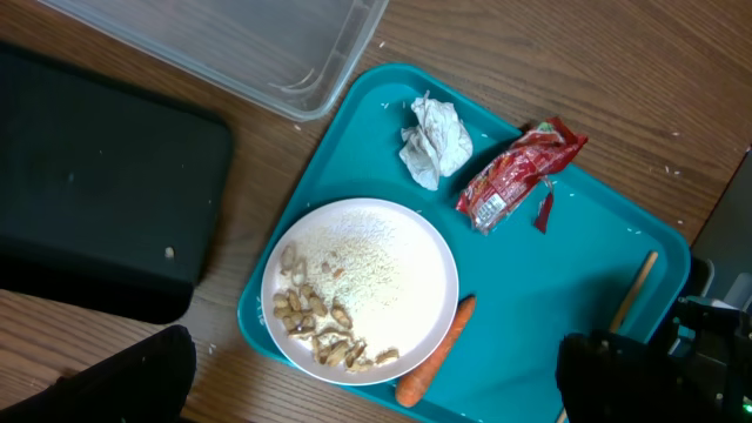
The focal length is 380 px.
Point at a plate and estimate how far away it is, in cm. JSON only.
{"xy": [421, 253], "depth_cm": 37.1}
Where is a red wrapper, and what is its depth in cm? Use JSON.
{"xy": [538, 154], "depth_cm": 34.8}
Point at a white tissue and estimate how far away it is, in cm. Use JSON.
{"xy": [437, 150], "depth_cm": 32.6}
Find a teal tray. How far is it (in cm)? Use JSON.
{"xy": [549, 281], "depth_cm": 40.4}
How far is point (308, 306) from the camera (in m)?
0.364
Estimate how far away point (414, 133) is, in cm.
32.5
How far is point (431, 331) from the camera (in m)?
0.383
